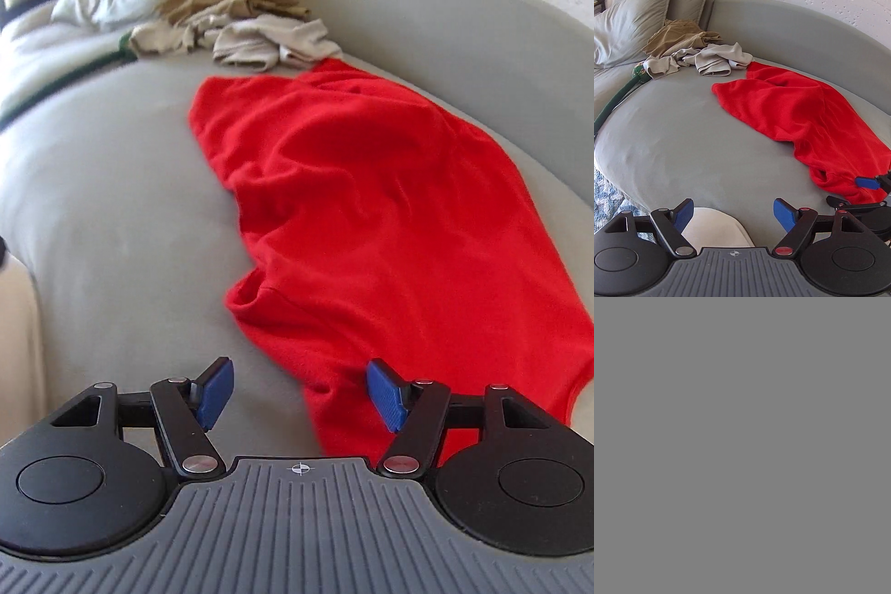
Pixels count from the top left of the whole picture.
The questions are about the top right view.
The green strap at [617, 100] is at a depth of 37.1 cm.
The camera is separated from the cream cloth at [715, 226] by 20.2 cm.
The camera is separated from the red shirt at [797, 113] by 32.6 cm.
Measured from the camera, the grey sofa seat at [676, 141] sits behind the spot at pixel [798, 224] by 20.3 cm.
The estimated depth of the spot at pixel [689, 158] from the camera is 26.5 cm.
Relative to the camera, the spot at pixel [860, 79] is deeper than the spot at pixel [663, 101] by 12.4 cm.
